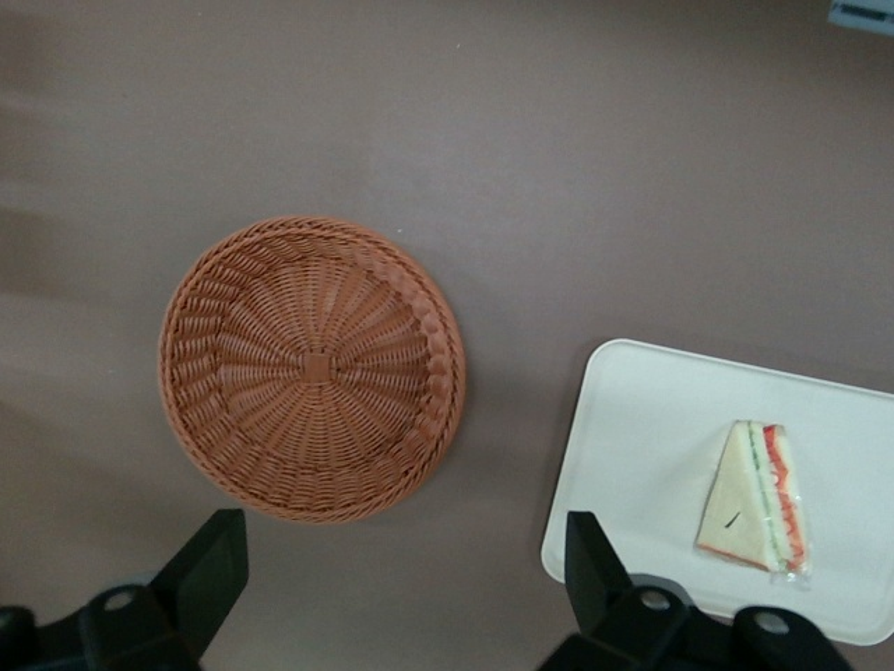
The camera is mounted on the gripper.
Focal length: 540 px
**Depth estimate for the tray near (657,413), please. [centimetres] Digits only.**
54.9

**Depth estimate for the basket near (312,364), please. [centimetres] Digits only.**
54.4

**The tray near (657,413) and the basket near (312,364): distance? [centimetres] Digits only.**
35.2

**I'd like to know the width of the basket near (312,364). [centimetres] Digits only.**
29.0

